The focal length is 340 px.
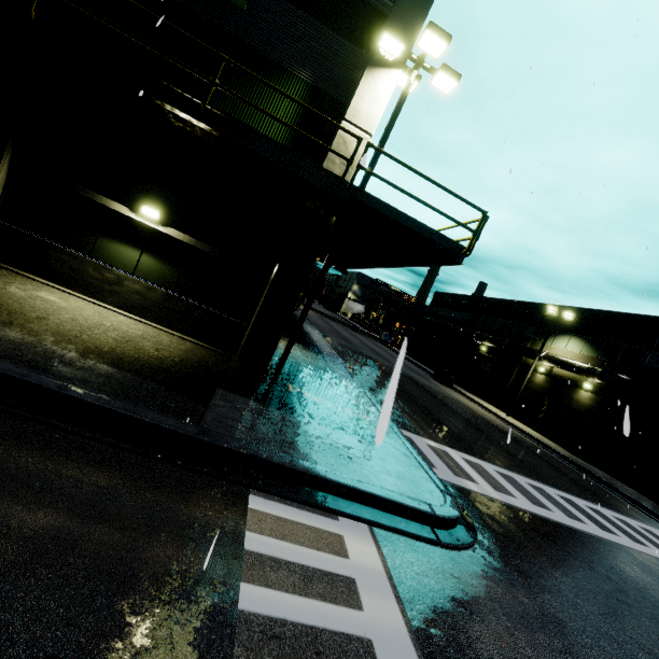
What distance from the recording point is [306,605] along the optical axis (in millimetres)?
3527

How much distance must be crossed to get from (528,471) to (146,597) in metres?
15.0

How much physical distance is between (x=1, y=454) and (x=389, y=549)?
4.87m

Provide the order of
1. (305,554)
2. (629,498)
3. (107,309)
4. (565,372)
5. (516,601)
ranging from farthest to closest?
1. (565,372)
2. (629,498)
3. (107,309)
4. (516,601)
5. (305,554)

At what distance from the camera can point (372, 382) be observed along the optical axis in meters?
17.5

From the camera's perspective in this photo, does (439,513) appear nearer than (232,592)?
No

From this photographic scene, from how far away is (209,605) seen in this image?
310cm

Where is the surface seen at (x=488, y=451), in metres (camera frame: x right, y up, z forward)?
(6.53, -5.03, 14.12)

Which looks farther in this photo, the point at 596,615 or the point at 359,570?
the point at 596,615

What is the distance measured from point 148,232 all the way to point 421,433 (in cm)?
1079

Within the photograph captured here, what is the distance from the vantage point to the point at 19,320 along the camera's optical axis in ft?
22.2

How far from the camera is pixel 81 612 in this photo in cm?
264

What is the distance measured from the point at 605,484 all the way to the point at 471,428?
27.5 ft

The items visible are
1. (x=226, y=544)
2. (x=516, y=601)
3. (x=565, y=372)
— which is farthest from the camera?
(x=565, y=372)

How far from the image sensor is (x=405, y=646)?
3.57 metres

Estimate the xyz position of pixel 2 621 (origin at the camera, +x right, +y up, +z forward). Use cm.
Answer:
(-222, -198, 238)

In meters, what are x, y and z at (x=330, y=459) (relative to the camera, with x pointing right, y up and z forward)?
(0.01, -2.38, 6.34)

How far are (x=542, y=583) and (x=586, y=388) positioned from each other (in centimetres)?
2522

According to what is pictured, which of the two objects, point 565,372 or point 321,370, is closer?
point 321,370

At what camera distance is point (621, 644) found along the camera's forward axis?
5.29m

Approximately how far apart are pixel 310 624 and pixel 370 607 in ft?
2.80

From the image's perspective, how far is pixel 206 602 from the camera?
3.11 m

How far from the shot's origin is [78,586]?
9.16 feet
